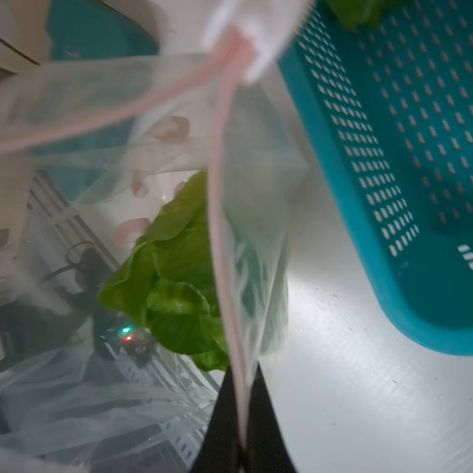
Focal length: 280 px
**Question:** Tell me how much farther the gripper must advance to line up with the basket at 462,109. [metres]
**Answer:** 0.166 m

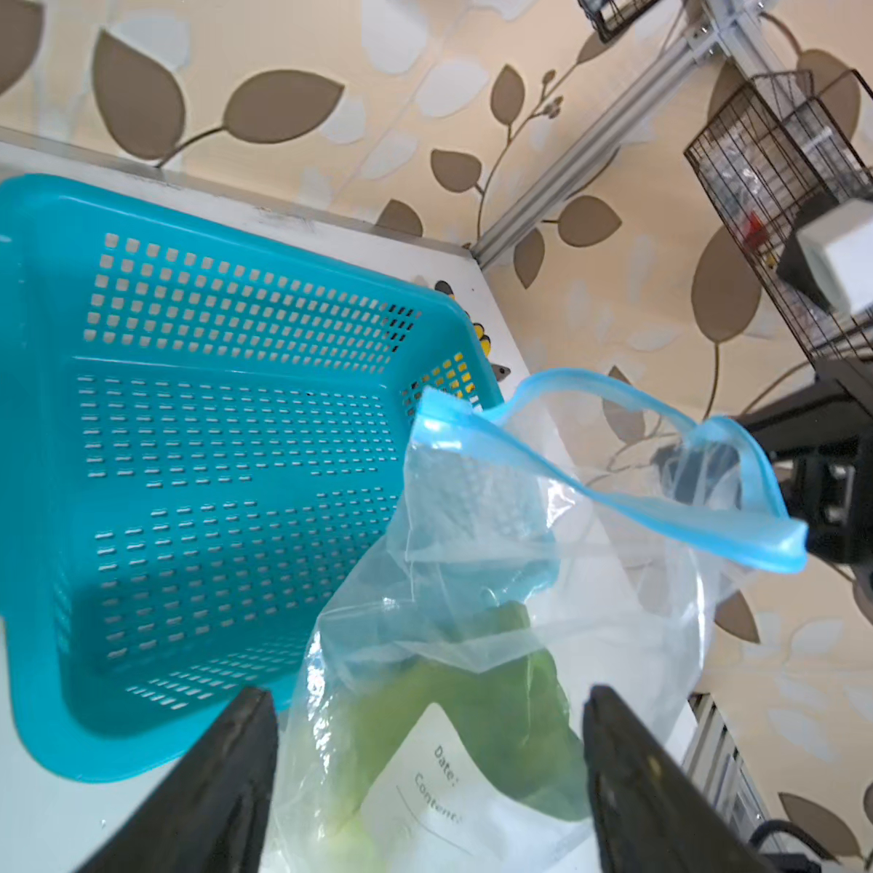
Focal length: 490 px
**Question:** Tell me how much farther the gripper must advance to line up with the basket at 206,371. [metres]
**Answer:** 0.293 m

